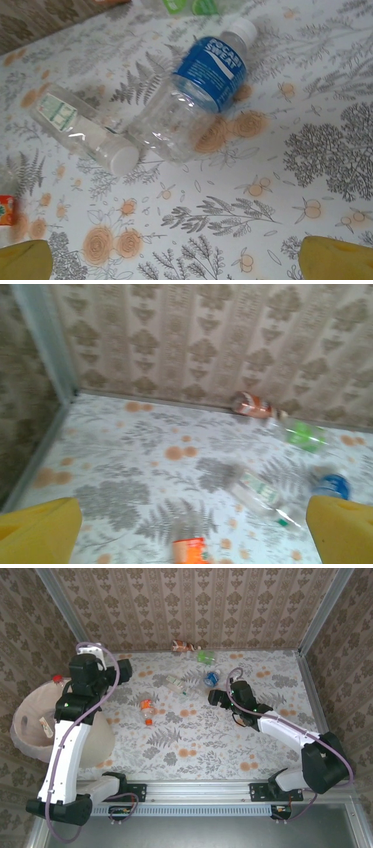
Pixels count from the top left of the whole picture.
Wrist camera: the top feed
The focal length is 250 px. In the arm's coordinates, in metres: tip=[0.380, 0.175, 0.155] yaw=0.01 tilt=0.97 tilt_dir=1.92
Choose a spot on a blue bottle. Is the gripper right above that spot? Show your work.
Blue bottle: at (202, 84)
Where the gripper would land: (248, 262)
Gap right in the image ≈ -0.008 m
Gap up in the image ≈ 0.144 m
Image right, in the arm's axes = (cos(yaw), sin(yaw)) = (cos(0.01), sin(0.01)) = (1.000, 0.010)
Image up, in the arm's axes = (-sin(yaw), cos(yaw)) = (-0.010, 1.000)
Move = gap right * image right + gap up * image up = -0.008 * (1.000, 0.010) + 0.144 * (-0.010, 1.000) = (-0.009, 0.144) m
Goal = tip + move = (0.380, 0.175) + (-0.009, 0.144) = (0.371, 0.319) m
Length of the move = sqrt((-0.009)^2 + 0.144^2) = 0.144 m
Lined up (within 0.02 m)? 0.144 >= 0.02, so no
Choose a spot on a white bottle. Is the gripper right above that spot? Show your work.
White bottle: at (87, 131)
Where the gripper would land: (248, 262)
Gap right in the image ≈ -0.147 m
Gap up in the image ≈ 0.137 m
Image right, in the arm's axes = (cos(yaw), sin(yaw)) = (cos(0.01), sin(0.01)) = (1.000, 0.010)
Image up, in the arm's axes = (-sin(yaw), cos(yaw)) = (-0.010, 1.000)
Move = gap right * image right + gap up * image up = -0.147 * (1.000, 0.010) + 0.137 * (-0.010, 1.000) = (-0.148, 0.136) m
Goal = tip + move = (0.380, 0.175) + (-0.148, 0.136) = (0.232, 0.311) m
Length of the move = sqrt((-0.148)^2 + 0.136^2) = 0.201 m
Lined up (within 0.02 m)? 0.201 >= 0.02, so no
